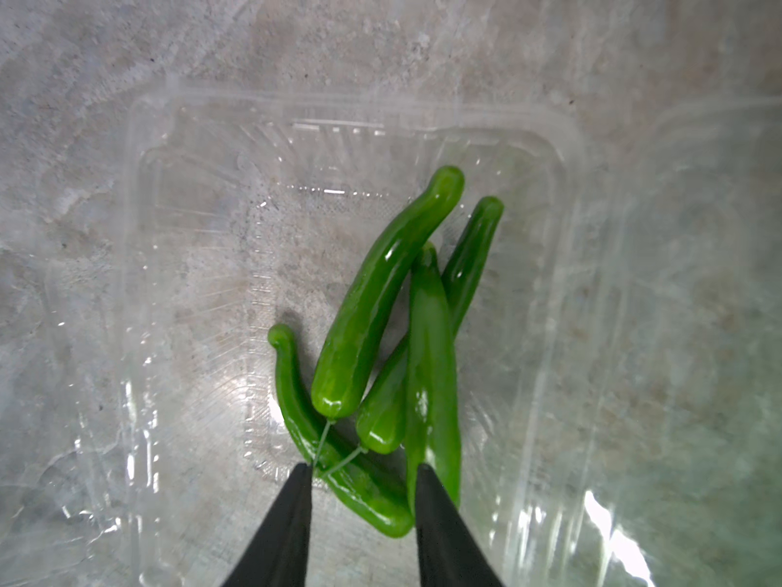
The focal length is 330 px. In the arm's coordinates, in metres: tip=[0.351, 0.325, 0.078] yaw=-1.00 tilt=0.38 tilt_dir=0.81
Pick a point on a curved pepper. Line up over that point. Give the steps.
Curved pepper: pixel (290, 387)
Spot straight below the gripper: (384, 420)
Gap right in the image ≈ -0.044 m
Gap up in the image ≈ 0.005 m
Image right, in the arm's axes = (cos(yaw), sin(yaw)) = (cos(-1.00), sin(-1.00)) = (0.540, -0.841)
Image up, in the arm's axes = (-sin(yaw), cos(yaw)) = (0.841, 0.540)
Move = gap right × image right + gap up × image up = -0.044 × (0.540, -0.841) + 0.005 × (0.841, 0.540) = (-0.020, 0.040) m
Target = tip + move = (0.351, 0.325) + (-0.020, 0.040) = (0.331, 0.365) m
Distance to move = √((-0.020)² + 0.040²) = 0.045 m
Lined up before the move (within 0.02 m)? 0.045 ≥ 0.02, so no
